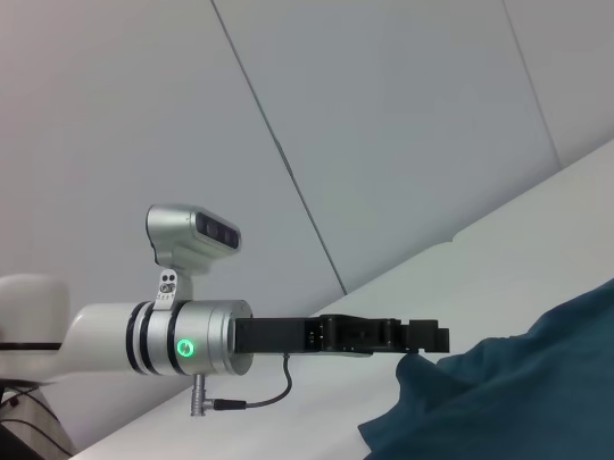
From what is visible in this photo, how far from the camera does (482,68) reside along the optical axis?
3.162ft

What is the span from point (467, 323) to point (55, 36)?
0.552 meters

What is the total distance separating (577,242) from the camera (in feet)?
2.511

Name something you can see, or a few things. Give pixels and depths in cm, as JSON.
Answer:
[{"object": "shirt", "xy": [532, 414], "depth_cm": 50.4}]

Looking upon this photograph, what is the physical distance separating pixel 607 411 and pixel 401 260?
51.0 cm

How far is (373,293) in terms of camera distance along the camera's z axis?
0.901 meters

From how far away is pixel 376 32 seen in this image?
0.905 meters

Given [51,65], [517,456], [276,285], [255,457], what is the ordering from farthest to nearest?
[276,285] > [51,65] > [255,457] > [517,456]

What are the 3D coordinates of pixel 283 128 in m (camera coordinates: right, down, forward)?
(-0.030, -0.131, 0.891)

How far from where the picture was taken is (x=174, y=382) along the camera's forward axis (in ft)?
2.936

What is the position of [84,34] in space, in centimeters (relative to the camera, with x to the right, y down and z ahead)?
(-25.3, -22.3, 79.4)

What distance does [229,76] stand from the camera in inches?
33.67

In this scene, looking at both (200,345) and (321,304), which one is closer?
(200,345)

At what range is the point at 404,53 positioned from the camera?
0.923m

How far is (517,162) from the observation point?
1010 mm

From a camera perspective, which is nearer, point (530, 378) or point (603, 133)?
point (530, 378)

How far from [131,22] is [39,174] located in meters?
0.207

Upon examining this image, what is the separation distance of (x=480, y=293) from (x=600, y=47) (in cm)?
48.8
